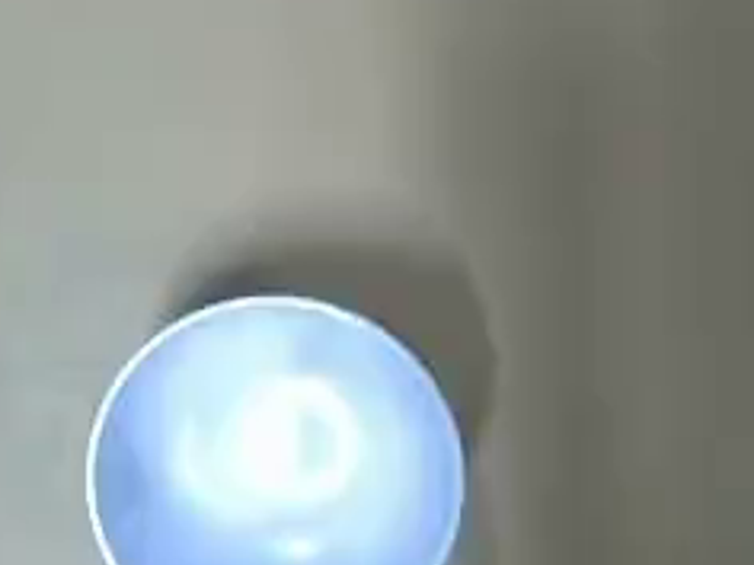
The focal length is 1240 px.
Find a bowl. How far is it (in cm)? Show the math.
Pixel: (276, 454)
Endpoints: (87, 480), (464, 480)
Apparent size = 464 - 87 = 377 px
Physical size: about 14.1 cm
Distance from the camera = focal length * physical size / apparent size = 1240 * 14.1 / 377 = 46.4 cm
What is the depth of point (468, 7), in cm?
49.2
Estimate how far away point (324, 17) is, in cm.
49.2
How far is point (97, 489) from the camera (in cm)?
46.0
